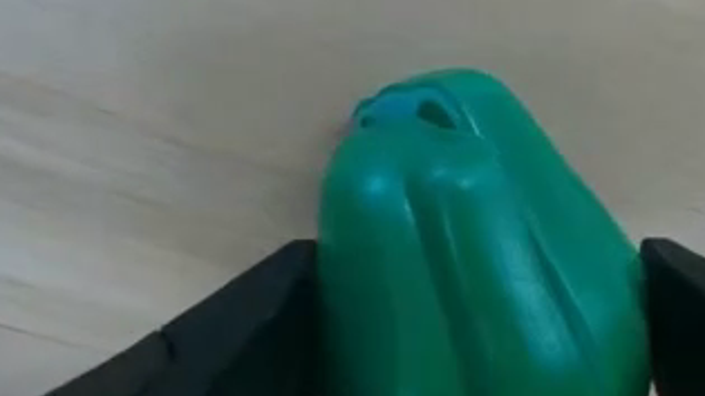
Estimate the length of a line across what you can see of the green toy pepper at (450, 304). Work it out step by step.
Actual size ≈ 3.9 cm
Edge pixels: (323, 304), (638, 304)
Size in pixels = 638 - 323 = 315 px
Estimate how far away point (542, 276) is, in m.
0.082
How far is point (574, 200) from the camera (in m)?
0.089
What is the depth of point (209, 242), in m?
0.115
